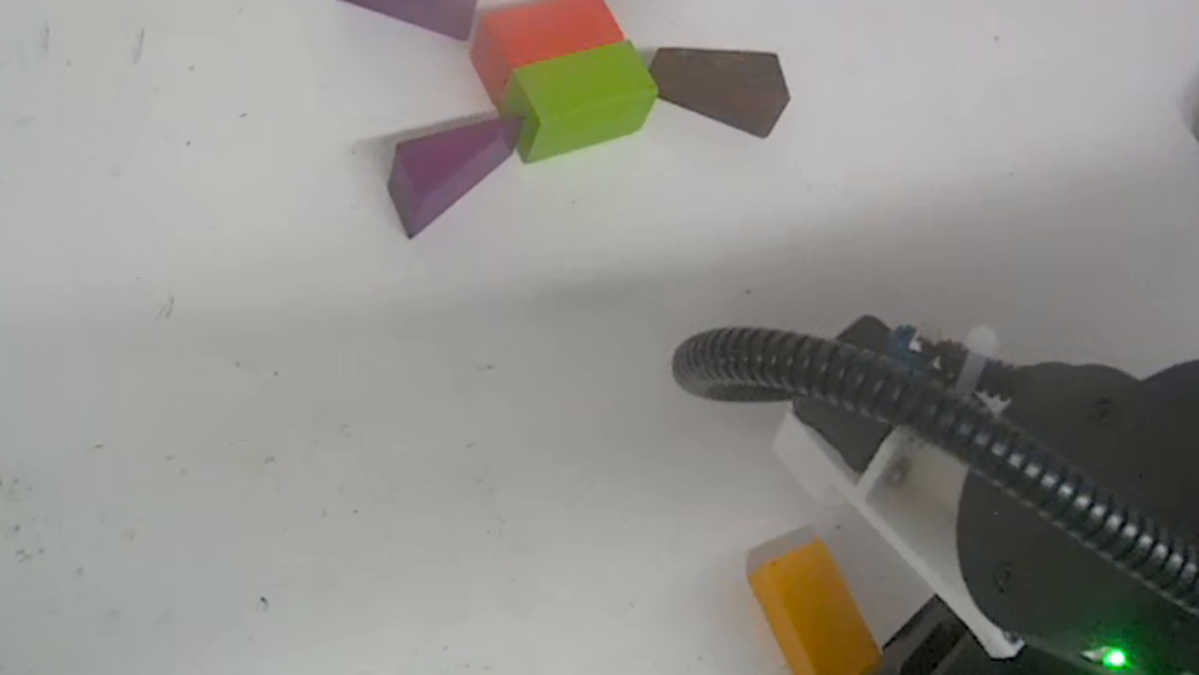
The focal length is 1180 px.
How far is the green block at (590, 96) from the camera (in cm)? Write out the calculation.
True size ≈ 6.3 cm
Opposite edges: (517, 116), (652, 80)
Apparent size = √((652 - 517)² + (116 - 80)²) = 140 px
Depth = focal length · true size / apparent size = 1180 · 6.3 / 140 = 53.1 cm
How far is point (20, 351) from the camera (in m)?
0.419
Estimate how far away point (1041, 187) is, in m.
0.584
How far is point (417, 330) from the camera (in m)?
0.462
